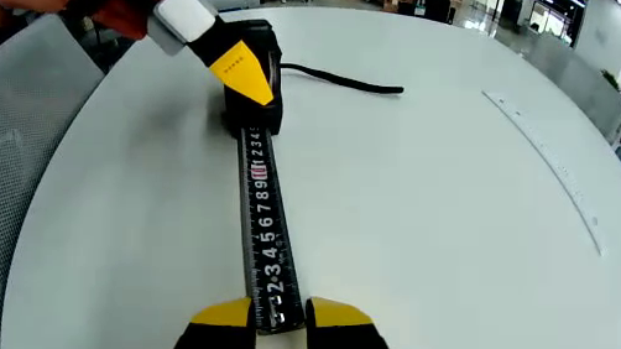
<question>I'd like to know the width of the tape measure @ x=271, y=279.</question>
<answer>2.5 cm</answer>
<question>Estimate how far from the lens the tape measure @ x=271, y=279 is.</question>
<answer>11.7 cm</answer>
